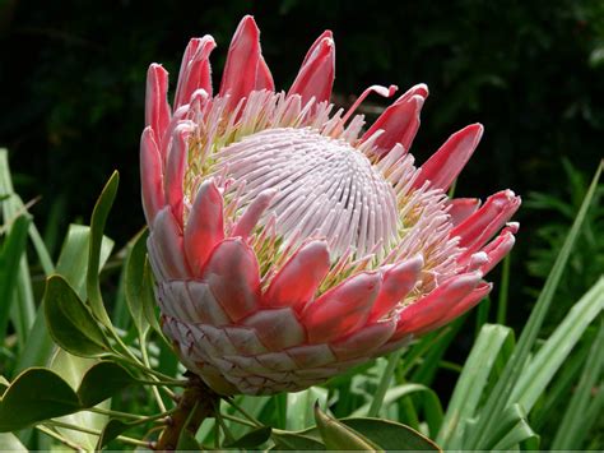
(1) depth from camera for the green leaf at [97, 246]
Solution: 73.8 cm
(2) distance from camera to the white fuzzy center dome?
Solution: 70.7 cm
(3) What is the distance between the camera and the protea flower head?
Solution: 69.7 cm
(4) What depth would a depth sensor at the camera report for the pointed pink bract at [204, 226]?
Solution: 65.8 cm
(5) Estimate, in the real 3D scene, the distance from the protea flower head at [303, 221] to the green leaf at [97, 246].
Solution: 9.9 cm
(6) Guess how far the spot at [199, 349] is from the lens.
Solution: 68.4 cm
